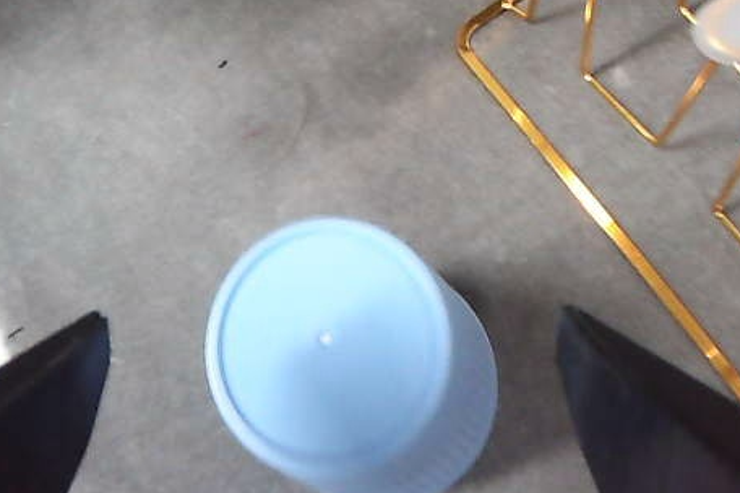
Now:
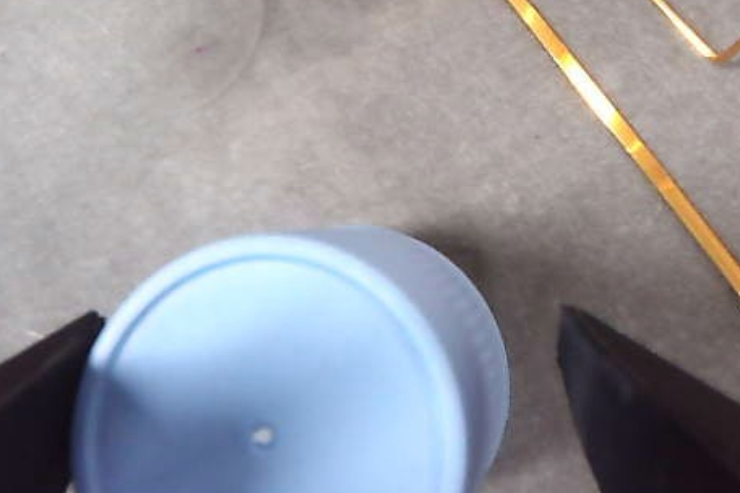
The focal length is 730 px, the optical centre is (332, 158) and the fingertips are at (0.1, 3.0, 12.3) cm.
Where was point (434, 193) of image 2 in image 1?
[439, 246]
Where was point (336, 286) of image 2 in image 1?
[367, 249]
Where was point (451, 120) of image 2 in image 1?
[453, 189]
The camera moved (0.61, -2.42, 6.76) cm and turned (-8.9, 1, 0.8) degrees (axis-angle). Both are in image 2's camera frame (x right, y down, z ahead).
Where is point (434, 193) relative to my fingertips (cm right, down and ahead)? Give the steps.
Same point in image 1: (439, 246)
Lens distortion: small
Corrected for the turn = (439, 246) rotated by (8.9, -1, -0.8) degrees = (426, 131)
Parallax in y = 131 - 193 = -62 px
Pixels from centre = 131 - 158 = -27 px
Depth = (focal length · move down - pixels from centre · move ahead) / parallax = (730 · (-2.42) - (-27) · 6.76) / (-62) = (-1766.6 - (-182.52)) / (-62) = -1584.08 / (-62) = 25.5 cm
Right of the camera = (x - centre x) · depth / focal length = (434 - 332) · 25.5 / 730 = 3.6 cm
Down from the camera = (y - centre y) · depth / focal length = (193 - 158) · 25.5 / 730 = 1.2 cm
Offset = (right, down, depth) - fingertips = (3.6, 1.2, 25.5) - (0.1, 3.0, 12.3) = (3.5, -1.8, 13.2) cm
Would the fingertips close on that exact spot? no
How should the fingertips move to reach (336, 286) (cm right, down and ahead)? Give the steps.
Same point in image 1: (367, 249)
Lens distortion: small
Corrected for the turn = (367, 249) rotated by (8.9, -1, -0.8) degrees = (354, 135)
Parallax in y = 135 - 286 = -151 px
Pixels from centre = 135 - 158 = -23 px
Depth = (focal length · move down - pixels from centre · move ahead) / parallax = (730 · (-2.42) - (-23) · 6.76) / (-151) = (-1766.6 - (-155.48)) / (-151) = -1611.12 / (-151) = 10.7 cm
Right of the camera = (x - centre x) · depth / focal length = (336 - 332) · 10.7 / 730 = 0.1 cm
Down from the camera = (y - centre y) · depth / focal length = (286 - 158) · 10.7 / 730 = 1.9 cm
Offset = (right, down, depth) - fingertips = (0.1, 1.9, 10.7) - (0.1, 3.0, 12.3) = (0.0, -1.1, -1.6) cm
Would the fingertips close on that exact spot? maybe
